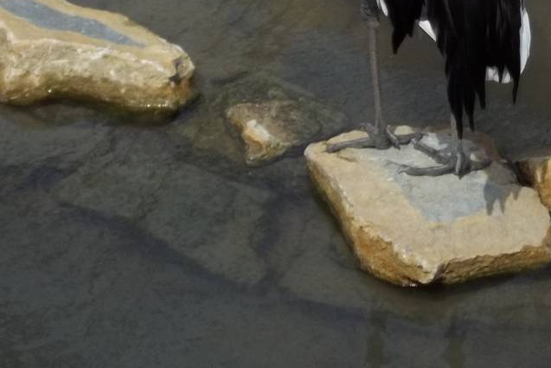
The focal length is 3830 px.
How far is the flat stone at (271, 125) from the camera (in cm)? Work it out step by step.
Endpoints: (204, 84), (335, 133)
Physical size ≈ 25.6 cm
Size in the image = sqrt((335 - 204)^2 + (133 - 84)^2) = 140 px
Distance from the camera = focal length * physical size / size in the image = 3830 * 25.6 / 140 = 700.3 cm
